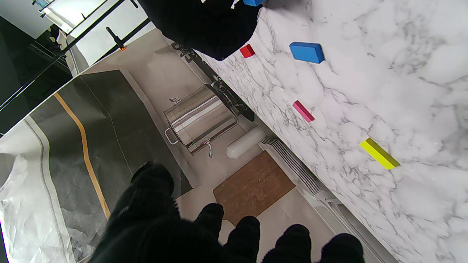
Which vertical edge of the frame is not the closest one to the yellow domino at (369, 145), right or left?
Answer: left
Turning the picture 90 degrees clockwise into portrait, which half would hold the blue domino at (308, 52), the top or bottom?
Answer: bottom
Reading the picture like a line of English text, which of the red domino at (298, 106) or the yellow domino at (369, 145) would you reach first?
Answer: the red domino
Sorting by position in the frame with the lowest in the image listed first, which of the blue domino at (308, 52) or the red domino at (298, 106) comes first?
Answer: the red domino
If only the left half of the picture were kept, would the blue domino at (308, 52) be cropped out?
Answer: yes
